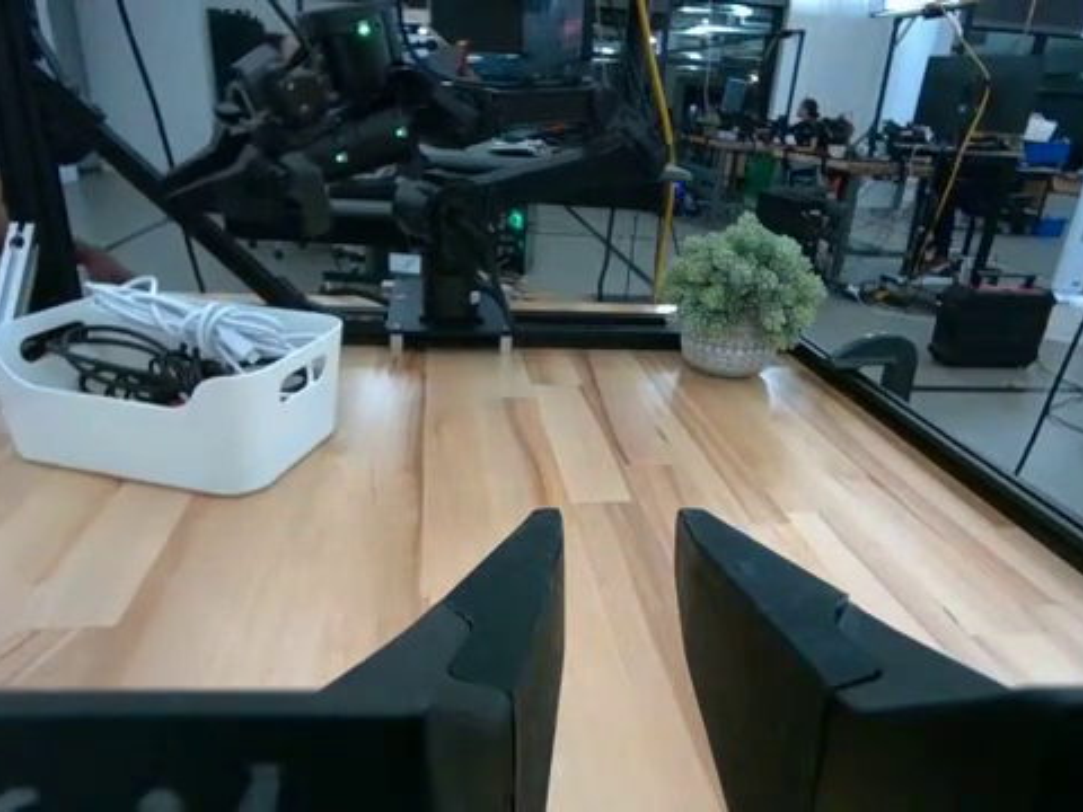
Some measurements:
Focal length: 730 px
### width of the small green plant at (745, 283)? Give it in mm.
My estimate is 139 mm.

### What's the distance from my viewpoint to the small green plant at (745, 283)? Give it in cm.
Around 66.1 cm.

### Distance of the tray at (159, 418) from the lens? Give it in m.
Its depth is about 0.432 m.

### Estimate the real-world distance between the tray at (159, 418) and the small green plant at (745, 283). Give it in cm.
Looks like 48.0 cm.

